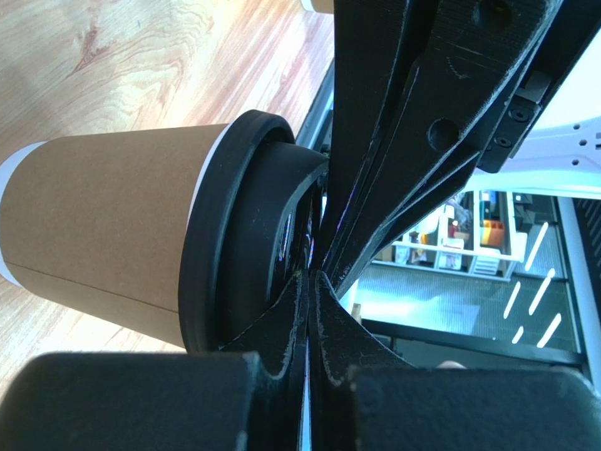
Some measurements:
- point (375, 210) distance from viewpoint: 5.2 inches
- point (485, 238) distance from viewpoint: 169.8 inches
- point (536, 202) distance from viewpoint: 175.1 inches
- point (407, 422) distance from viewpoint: 1.2 inches
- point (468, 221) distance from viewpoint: 173.3 inches
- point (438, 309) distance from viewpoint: 170.6 inches
